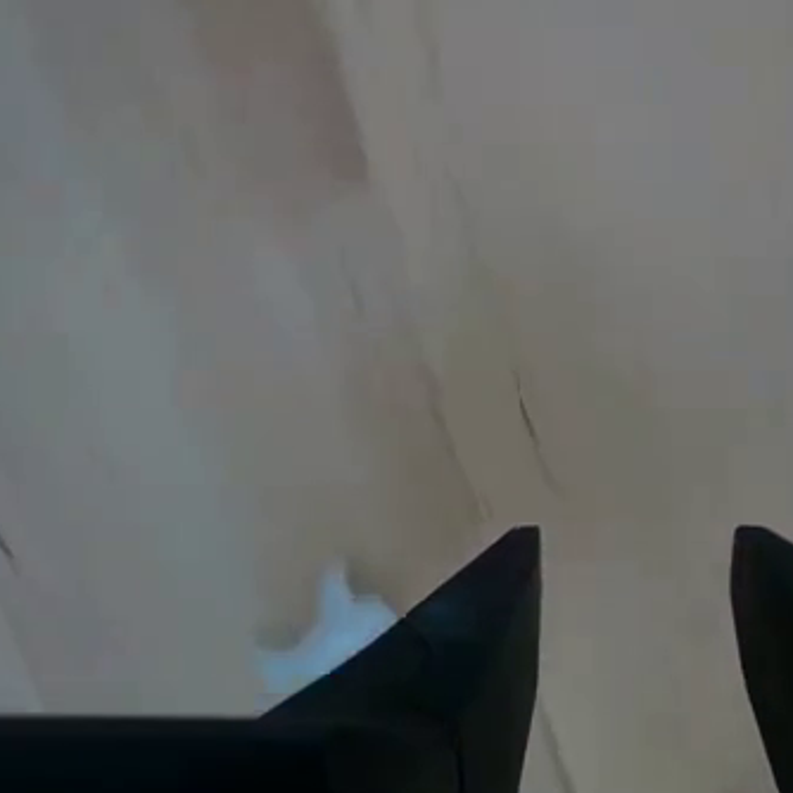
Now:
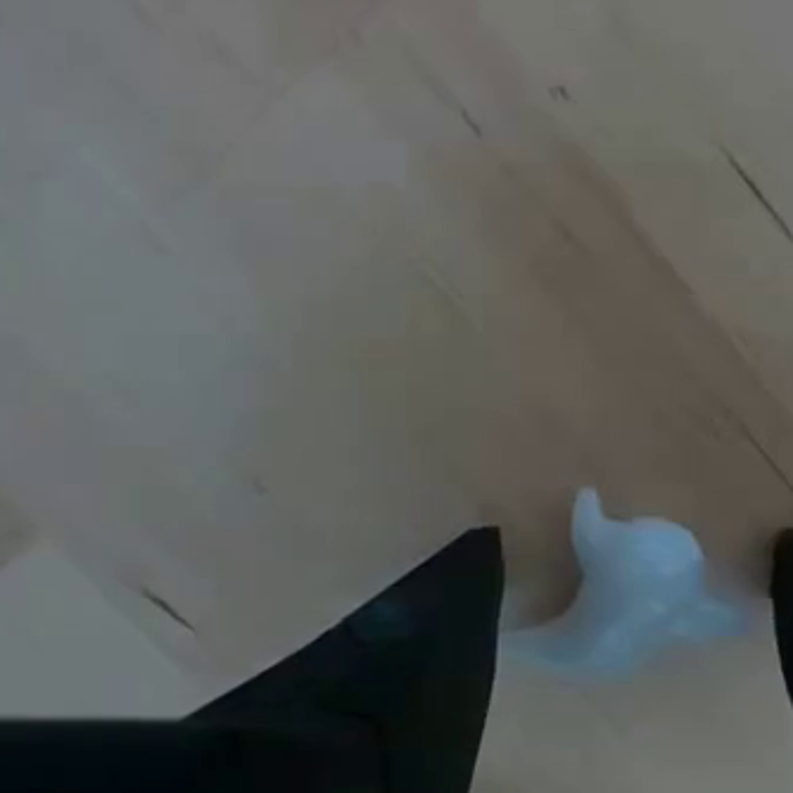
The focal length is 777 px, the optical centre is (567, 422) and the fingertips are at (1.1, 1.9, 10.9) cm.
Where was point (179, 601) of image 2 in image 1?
[9, 534]
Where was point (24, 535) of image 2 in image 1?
out of view
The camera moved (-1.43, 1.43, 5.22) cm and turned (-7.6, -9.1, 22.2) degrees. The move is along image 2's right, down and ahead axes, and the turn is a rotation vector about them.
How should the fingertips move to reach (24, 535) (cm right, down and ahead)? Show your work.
Same point in image 1: out of view, so can't triangulate
Depth by eye: about 10.7 cm
Right of the camera = (x - centre x) * depth / focal length = (24 - 567) * 10.7 / 777 = -7.5 cm
Down from the camera = (y - centre y) * depth / focal length = (535 - 422) * 10.7 / 777 = 1.6 cm
From the fingertips = (right, down, depth) - fingertips = (-7.5, 1.6, 10.7) - (1.1, 1.9, 10.9) = (-8.6, -0.3, -0.2) cm
Between the fingers? no
